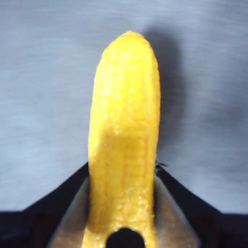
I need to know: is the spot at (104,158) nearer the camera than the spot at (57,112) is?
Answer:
yes
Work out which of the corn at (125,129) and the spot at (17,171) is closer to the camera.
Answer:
corn at (125,129)
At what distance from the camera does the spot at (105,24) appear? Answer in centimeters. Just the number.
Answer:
14
